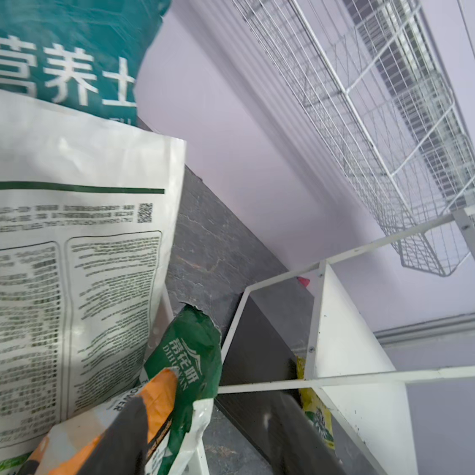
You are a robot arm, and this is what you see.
Operator: Assuming the gripper stays put, which way should the bag at column 6, row 201 be moved to align with it? Answer left or right.
Robot: Right.
Operator: Which way along the image's horizontal axis does the green packet at column 189, row 351 need to go to meet the bag at column 6, row 201? Reply with left or right.
Robot: Left.
Operator: Relative to the camera, is the green packet at column 189, row 351 closer or farther than the bag at column 6, row 201?
Robot: Farther.
Operator: Which way, up or down in the image, would the green packet at column 189, row 351 have to slide to end up at the bag at column 6, row 201?
Robot: Up.
